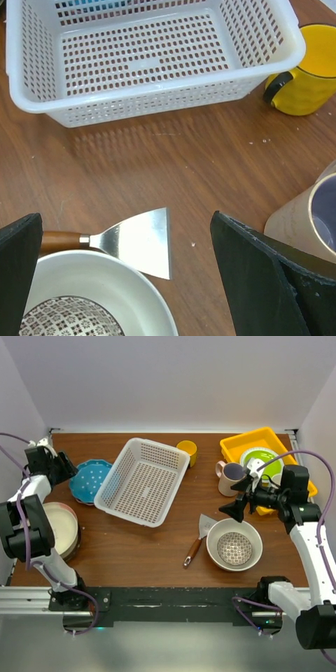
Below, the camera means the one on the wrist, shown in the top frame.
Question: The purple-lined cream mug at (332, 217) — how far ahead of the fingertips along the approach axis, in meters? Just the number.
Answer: 0.097

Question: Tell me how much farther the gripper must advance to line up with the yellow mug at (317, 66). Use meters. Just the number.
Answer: 0.271

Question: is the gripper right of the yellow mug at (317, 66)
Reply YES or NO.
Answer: NO

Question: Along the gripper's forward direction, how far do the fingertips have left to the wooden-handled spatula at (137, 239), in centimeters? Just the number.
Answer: 10.1

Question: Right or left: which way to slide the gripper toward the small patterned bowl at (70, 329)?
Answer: left

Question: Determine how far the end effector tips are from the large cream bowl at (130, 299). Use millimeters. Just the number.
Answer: 193

